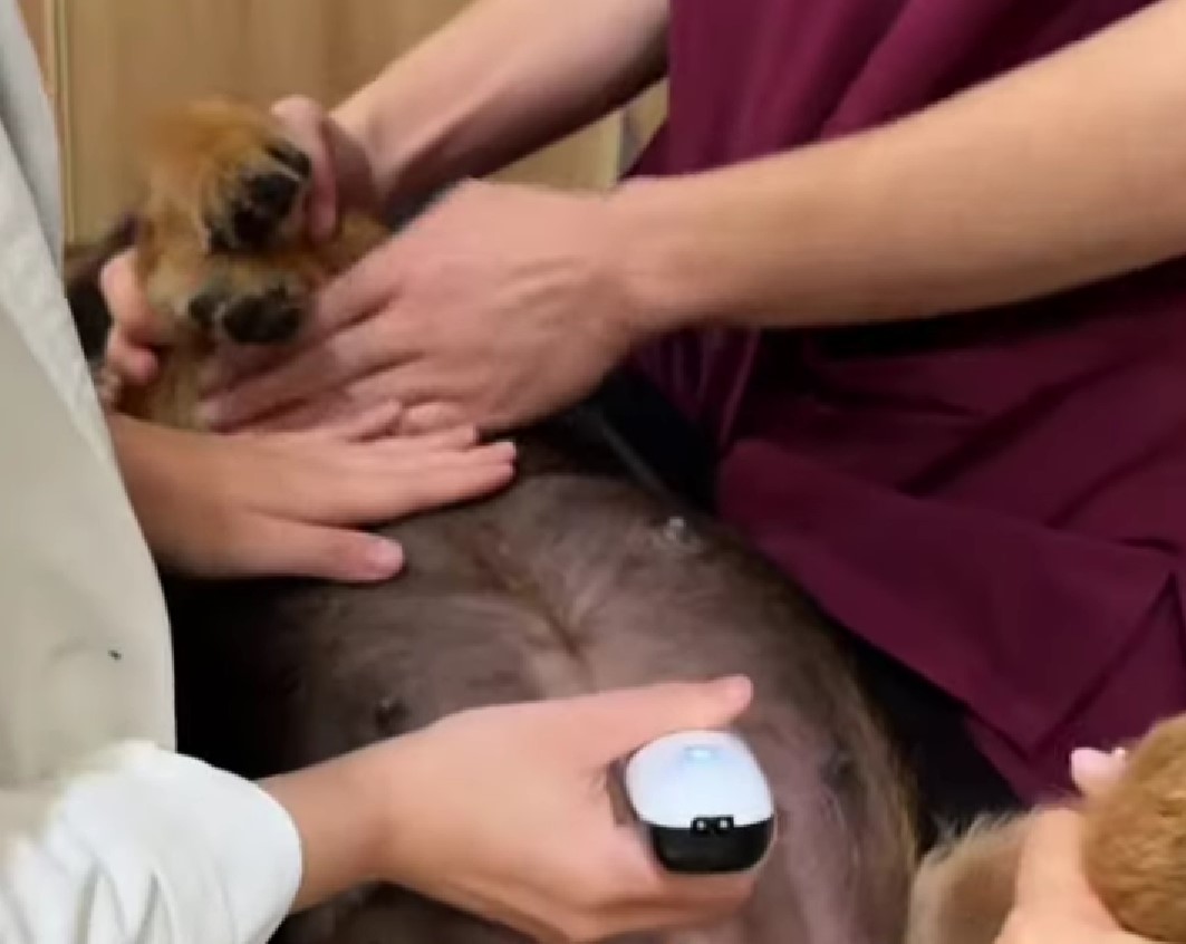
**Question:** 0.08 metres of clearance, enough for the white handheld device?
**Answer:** Yes

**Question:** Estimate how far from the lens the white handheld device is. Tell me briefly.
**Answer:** 1.29 metres from the camera.

